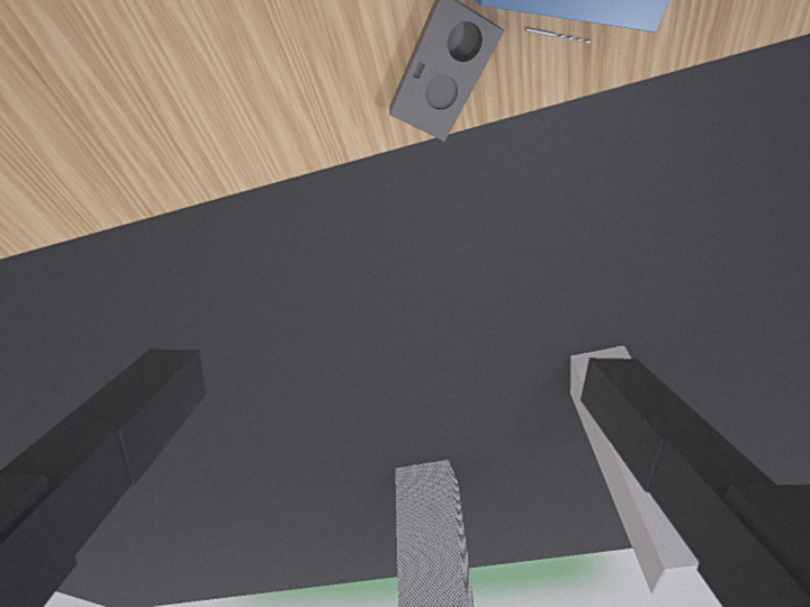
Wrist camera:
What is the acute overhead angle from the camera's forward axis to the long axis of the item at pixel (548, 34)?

78°

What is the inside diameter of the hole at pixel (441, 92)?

1 inch

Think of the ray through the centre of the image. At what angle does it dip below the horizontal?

48°

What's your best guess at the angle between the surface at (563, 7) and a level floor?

0°

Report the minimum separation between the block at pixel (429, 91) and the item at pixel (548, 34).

1 inch

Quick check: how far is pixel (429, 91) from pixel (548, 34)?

4 inches

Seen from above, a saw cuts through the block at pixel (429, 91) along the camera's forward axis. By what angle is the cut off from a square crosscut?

64°

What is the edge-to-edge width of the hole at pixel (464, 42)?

1 inch

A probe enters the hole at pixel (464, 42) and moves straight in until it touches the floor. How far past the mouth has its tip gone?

1 inch

